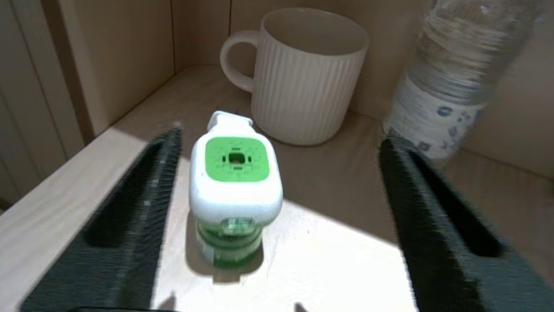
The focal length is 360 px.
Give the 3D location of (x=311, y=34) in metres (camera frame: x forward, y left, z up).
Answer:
(0.348, -0.032, 0.117)

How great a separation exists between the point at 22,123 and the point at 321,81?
0.784 metres

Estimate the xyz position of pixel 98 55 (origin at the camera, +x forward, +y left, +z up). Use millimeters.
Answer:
(270, 140, 78)

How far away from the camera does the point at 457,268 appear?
0.262 ft

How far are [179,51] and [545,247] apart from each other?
14.86 inches

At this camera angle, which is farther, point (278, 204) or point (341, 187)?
point (341, 187)

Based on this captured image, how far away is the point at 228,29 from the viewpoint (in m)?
0.376

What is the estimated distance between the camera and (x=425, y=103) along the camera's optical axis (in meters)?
0.288

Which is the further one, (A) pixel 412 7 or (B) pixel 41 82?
(B) pixel 41 82

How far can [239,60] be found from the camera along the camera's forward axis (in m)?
0.369

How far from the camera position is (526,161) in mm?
355

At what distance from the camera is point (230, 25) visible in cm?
37.3

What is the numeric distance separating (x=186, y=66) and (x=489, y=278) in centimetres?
37.9

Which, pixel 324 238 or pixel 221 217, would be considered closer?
pixel 221 217

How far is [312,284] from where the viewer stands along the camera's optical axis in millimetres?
241

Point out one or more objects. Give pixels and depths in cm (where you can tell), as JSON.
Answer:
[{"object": "water bottle", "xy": [461, 55]}, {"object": "ribbed cream mug", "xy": [309, 74], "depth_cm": 28.9}]

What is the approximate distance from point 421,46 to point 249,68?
16.9 cm

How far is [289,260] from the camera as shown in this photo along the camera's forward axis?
251mm
